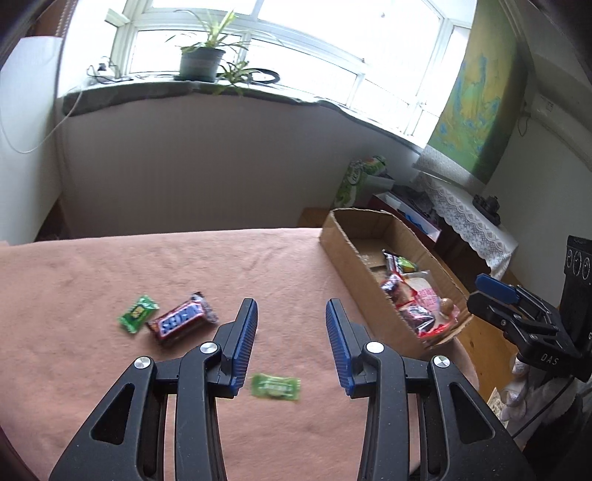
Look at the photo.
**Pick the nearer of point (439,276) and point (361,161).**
point (439,276)

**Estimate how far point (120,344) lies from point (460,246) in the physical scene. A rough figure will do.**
160 centimetres

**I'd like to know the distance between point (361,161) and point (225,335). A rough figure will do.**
91 centimetres

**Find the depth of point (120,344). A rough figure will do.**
17 centimetres

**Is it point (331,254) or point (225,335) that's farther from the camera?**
point (331,254)

